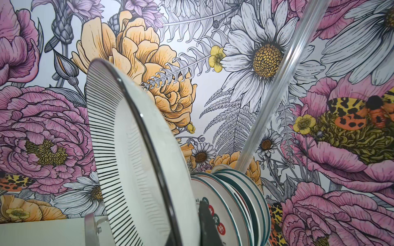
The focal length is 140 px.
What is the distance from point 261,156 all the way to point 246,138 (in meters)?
0.09

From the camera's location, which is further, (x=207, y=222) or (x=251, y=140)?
(x=251, y=140)

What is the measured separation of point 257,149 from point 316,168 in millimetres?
216

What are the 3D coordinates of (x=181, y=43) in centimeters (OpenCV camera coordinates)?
(-3.3, -22.8, 38.8)

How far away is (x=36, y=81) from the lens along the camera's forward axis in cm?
34.3

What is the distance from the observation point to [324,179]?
0.37m

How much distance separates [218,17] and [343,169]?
0.49 m

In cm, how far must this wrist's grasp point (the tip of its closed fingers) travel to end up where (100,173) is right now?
15.8

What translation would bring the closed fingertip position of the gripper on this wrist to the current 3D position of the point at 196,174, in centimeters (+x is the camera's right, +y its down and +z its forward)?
(0.7, 3.8, 19.8)

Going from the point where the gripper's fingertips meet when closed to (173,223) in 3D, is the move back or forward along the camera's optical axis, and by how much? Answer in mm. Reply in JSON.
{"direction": "back", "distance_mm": 40}

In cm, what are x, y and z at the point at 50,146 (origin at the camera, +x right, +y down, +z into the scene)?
(-43.2, 4.6, 41.7)

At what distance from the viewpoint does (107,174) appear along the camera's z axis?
190 millimetres

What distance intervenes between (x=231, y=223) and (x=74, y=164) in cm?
52.1

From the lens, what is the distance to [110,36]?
342 millimetres

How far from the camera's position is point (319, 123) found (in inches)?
15.52

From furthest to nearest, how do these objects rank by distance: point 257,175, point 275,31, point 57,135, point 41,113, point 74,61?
point 257,175, point 275,31, point 57,135, point 41,113, point 74,61

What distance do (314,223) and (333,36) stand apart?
0.49m

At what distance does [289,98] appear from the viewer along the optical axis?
0.48 m

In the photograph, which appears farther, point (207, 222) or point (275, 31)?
point (275, 31)

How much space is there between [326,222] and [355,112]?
0.27 metres

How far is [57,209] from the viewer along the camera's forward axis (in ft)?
1.72

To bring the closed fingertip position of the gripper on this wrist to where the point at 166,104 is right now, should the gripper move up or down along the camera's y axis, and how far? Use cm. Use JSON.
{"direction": "up", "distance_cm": 13.0}

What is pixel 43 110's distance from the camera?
372mm

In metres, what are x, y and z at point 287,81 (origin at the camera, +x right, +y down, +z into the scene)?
(0.332, -0.163, 0.485)

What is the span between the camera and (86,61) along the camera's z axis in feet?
1.15

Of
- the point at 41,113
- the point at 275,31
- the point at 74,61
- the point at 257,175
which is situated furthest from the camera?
the point at 257,175

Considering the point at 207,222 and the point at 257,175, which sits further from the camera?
the point at 257,175
